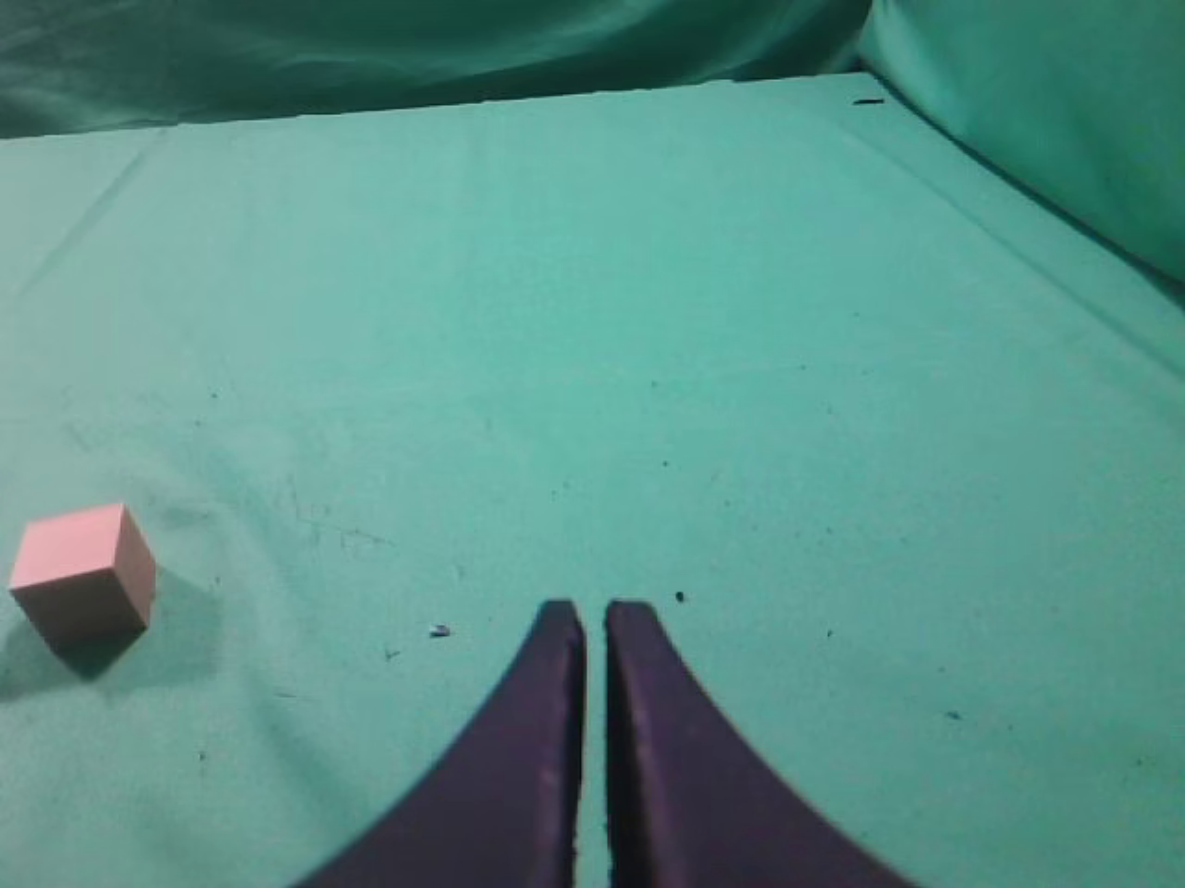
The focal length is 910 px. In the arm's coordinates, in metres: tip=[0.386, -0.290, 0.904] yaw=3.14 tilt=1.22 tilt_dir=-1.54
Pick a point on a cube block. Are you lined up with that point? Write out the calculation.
Cube block: at (86, 576)
Spot straight below the gripper: below the image
Gap right in the image ~ -0.145 m
Gap up in the image ~ 0.084 m
Image right, in the arm's axes = (cos(yaw), sin(yaw)) = (cos(3.14), sin(3.14)) = (-1.000, 0.002)
Image up, in the arm's axes = (-sin(yaw), cos(yaw)) = (-0.002, -1.000)
Move = gap right * image right + gap up * image up = -0.145 * (-1.000, 0.002) + 0.084 * (-0.002, -1.000) = (0.145, -0.084) m
Target = tip + move = (0.386, -0.290) + (0.145, -0.084) = (0.531, -0.374) m
Distance to move = sqrt(0.145**2 + (-0.084)**2) = 0.168 m
Lined up (within 0.02 m)? 0.168 >= 0.02, so no
